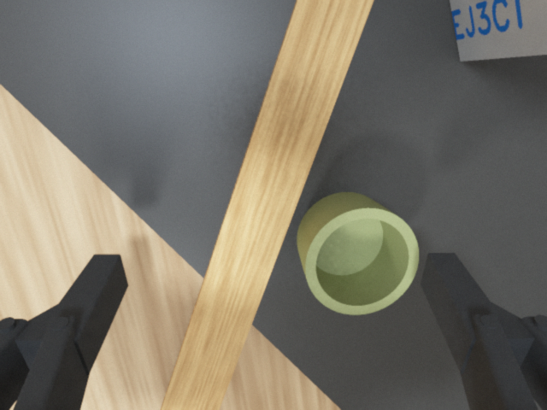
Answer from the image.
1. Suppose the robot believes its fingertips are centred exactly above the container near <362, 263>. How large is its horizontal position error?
3.6 centimeters
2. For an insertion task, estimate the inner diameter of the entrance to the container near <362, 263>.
3.8 centimeters
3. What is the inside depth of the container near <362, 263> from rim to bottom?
2.5 centimeters
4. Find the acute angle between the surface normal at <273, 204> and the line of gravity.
0 degrees
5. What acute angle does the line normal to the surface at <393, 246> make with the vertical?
87 degrees
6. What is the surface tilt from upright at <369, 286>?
3 degrees
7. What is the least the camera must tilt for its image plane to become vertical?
72 degrees
